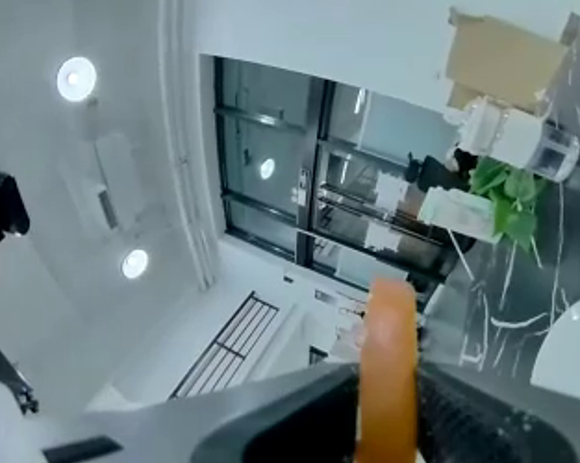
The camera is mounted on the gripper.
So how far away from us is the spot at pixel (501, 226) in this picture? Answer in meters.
0.40
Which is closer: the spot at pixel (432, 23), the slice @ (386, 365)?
slice @ (386, 365)
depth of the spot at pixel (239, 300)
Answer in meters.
5.95
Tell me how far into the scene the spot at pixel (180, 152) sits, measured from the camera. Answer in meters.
4.58
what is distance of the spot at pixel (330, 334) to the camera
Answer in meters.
5.65
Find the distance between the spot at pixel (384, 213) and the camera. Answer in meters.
3.96
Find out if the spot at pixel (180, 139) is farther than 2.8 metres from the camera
Yes.
